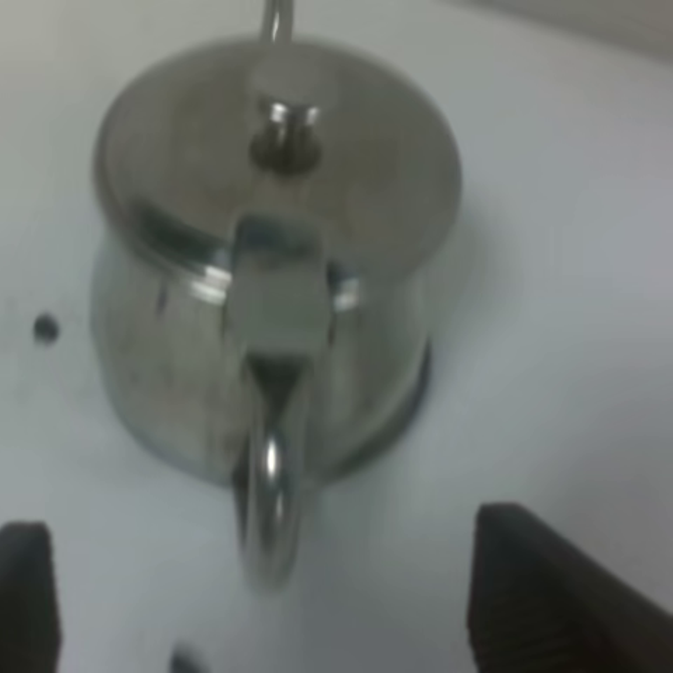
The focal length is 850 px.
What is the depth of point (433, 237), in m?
0.163
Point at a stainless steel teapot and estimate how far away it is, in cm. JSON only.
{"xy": [278, 178], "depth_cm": 16.0}
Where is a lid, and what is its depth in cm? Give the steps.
Position in the image: (306, 132)
Edge pixels: (96, 151), (454, 145)
Span in the image = √((454 - 96)² + (151 - 145)²) = 358 px
True span ≈ 7.2 cm
Distance = focal length × true span / span in the image = 850 × 7.2 / 358 = 17.1 cm
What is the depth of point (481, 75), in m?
0.315
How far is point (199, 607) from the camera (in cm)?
21.8
